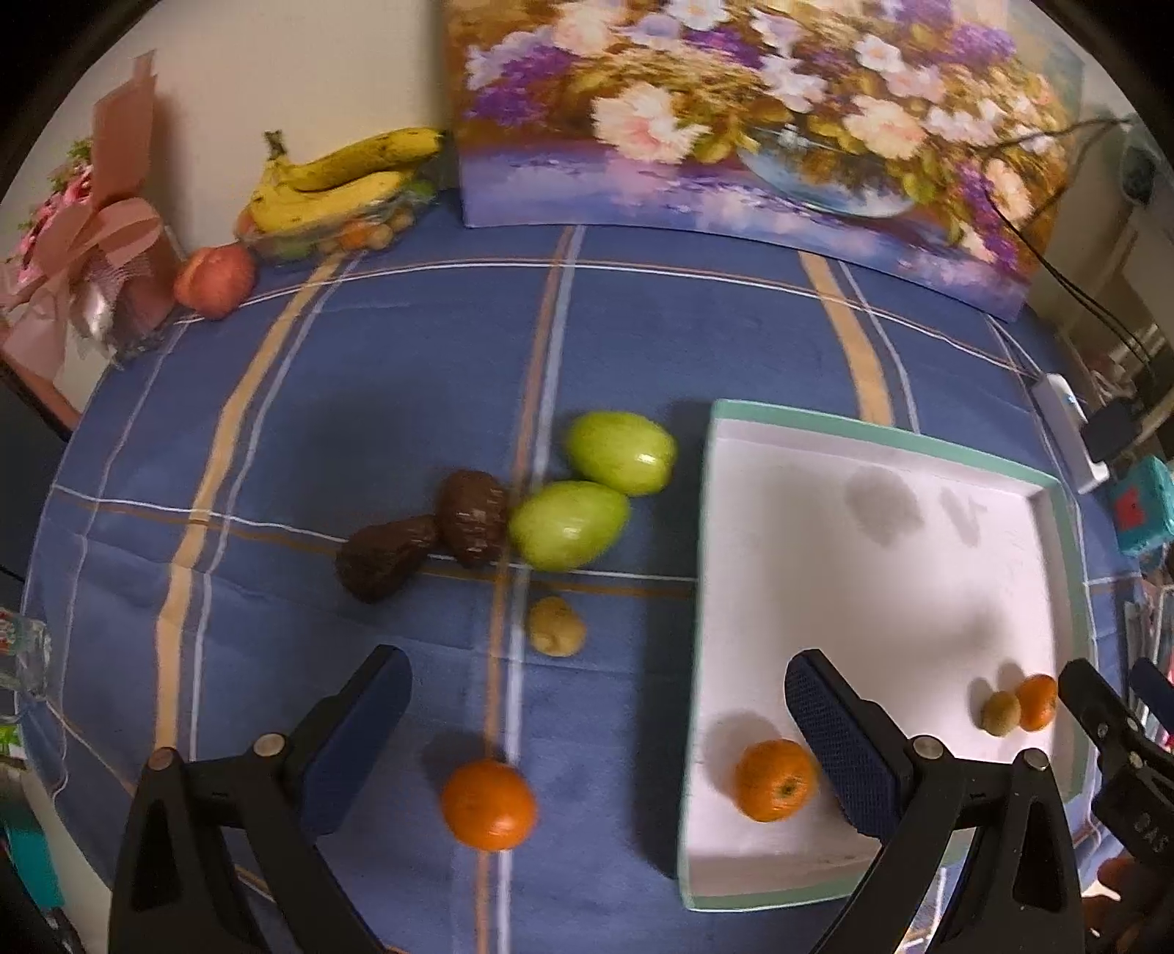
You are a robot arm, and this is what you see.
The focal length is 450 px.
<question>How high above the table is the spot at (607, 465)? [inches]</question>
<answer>0.9</answer>
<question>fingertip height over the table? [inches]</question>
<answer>2.5</answer>
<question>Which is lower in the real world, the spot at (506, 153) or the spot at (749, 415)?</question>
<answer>spot at (749, 415)</answer>
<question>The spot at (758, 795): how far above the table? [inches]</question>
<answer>1.0</answer>
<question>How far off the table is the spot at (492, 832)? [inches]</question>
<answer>1.1</answer>
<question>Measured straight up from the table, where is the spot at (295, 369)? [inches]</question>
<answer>0.0</answer>
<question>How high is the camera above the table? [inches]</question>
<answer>7.8</answer>
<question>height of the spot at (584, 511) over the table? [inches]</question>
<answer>1.1</answer>
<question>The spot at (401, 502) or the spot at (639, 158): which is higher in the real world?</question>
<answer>spot at (639, 158)</answer>
